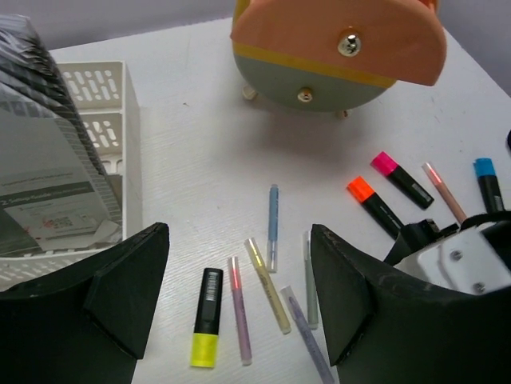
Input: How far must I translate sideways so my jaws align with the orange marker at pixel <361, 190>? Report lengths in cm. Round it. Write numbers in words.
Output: Right by sixteen centimetres.
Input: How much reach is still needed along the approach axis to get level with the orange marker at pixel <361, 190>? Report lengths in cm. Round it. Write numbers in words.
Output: Twenty-one centimetres.
